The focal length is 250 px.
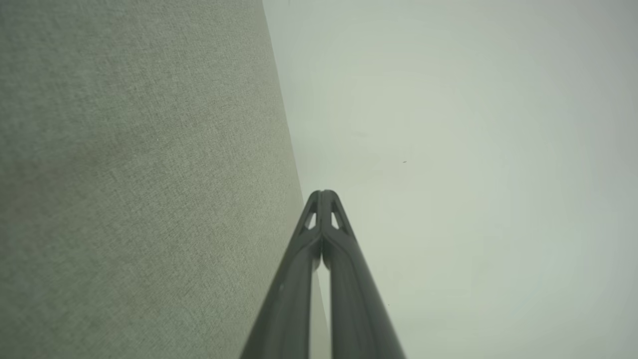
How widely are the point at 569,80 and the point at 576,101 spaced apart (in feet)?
0.169

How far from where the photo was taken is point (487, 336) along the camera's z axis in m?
0.790

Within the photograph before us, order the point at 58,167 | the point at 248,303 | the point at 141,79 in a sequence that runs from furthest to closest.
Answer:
the point at 248,303
the point at 141,79
the point at 58,167

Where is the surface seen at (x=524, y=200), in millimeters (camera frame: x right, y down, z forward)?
(516, 72, 589)

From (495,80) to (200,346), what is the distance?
642 mm

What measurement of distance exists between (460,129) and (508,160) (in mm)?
138

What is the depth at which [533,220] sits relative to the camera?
1.991 feet

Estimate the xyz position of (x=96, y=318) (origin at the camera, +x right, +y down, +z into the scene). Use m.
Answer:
(-0.102, 0.068, 0.106)

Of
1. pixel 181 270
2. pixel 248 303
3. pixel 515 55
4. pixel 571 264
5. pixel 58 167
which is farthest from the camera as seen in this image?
pixel 571 264

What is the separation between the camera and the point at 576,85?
45.8cm

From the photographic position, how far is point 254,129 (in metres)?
0.242

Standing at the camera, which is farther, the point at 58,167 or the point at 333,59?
the point at 333,59

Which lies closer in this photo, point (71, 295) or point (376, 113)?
point (71, 295)

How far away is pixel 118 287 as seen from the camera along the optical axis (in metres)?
0.116

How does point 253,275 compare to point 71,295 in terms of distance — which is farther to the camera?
point 253,275

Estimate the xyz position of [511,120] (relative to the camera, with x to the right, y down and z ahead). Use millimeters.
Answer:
(426, -111, 519)

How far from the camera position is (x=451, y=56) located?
19.34 inches

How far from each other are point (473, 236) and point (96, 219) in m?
0.781

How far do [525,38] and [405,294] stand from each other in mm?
764

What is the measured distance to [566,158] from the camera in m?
0.524

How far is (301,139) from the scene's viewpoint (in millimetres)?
625

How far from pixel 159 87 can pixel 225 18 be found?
0.327 ft

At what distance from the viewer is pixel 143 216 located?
0.129 metres
